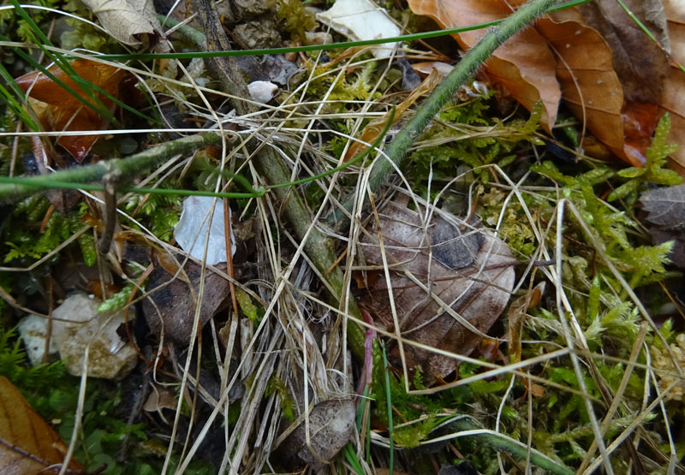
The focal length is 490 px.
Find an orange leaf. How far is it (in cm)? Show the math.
Pixel: (586, 75)
Endpoints: (558, 12), (622, 157)
Size in the image = sqrt((622 - 558)^2 + (157 - 12)^2) = 158 px
Real size ≈ 4.4 cm
Depth = focal length * real size / size in the image = 490 * 4.4 / 158 = 13.6 cm
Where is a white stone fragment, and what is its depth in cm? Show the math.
Pixel: (92, 335)
Endpoints: (60, 305), (125, 375)
Size in the image = sqrt((125 - 60)^2 + (375 - 305)^2) = 96 px
Real size ≈ 2.4 cm
Depth = focal length * real size / size in the image = 490 * 2.4 / 96 = 12.2 cm
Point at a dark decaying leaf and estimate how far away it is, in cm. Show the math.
Pixel: (448, 278)
Endpoints: (403, 199), (453, 369)
Size in the image = sqrt((453 - 403)^2 + (369 - 199)^2) = 177 px
Real size ≈ 4.4 cm
Depth = focal length * real size / size in the image = 490 * 4.4 / 177 = 12.2 cm
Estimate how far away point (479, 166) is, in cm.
13.3
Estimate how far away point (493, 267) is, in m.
0.122
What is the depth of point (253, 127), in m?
0.122
